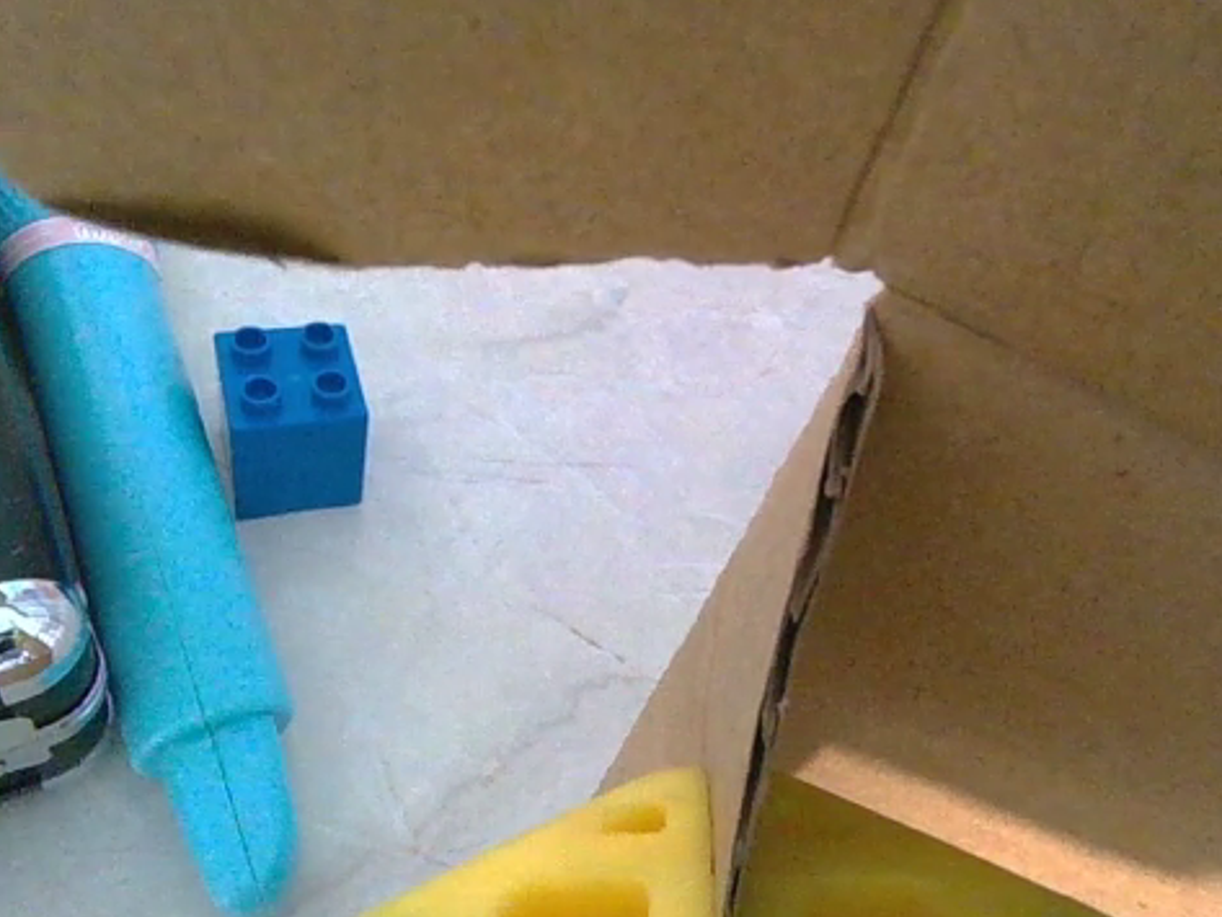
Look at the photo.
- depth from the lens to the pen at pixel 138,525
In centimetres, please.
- approximately 21.9 centimetres
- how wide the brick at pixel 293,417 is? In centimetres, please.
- approximately 3.1 centimetres
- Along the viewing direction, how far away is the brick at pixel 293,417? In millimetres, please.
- approximately 241 millimetres
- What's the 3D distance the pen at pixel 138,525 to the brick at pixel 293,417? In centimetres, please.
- approximately 4.1 centimetres
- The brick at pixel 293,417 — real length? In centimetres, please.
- approximately 4.8 centimetres
